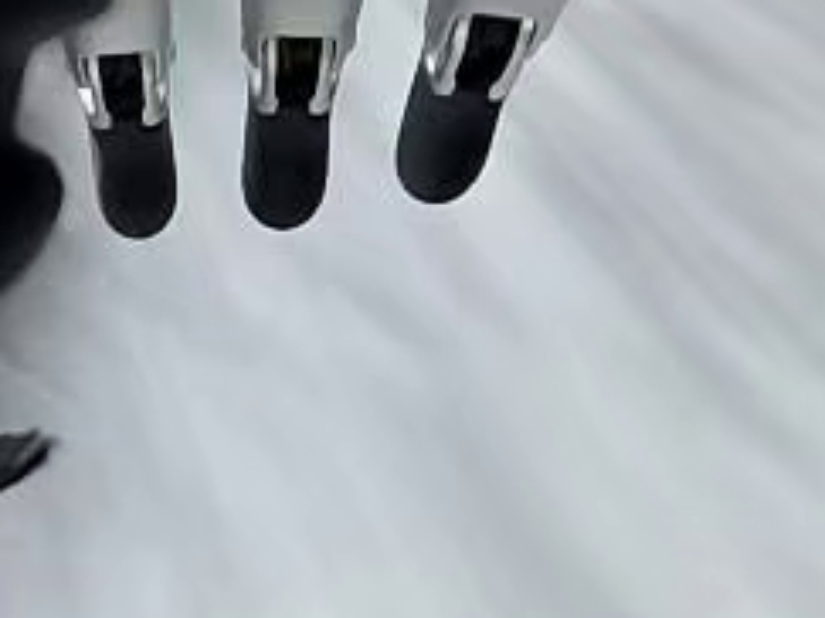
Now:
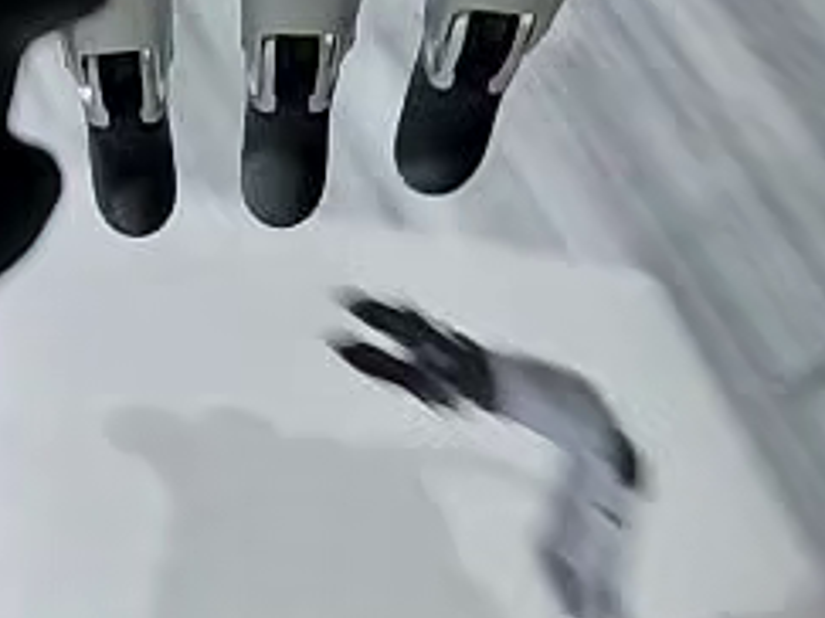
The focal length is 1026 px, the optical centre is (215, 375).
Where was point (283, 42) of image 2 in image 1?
on the gripper
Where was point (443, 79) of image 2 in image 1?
on the gripper
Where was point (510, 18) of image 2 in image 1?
on the gripper
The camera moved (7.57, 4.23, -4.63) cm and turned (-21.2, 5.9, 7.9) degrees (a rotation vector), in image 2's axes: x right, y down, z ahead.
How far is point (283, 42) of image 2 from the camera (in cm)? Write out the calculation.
Match in image 1: it moves with the camera, so can't triangulate
Depth by eye ≈ 15.9 cm
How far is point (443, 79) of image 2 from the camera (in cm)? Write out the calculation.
Match in image 1: it moves with the camera, so can't triangulate
Depth by eye ≈ 14.5 cm
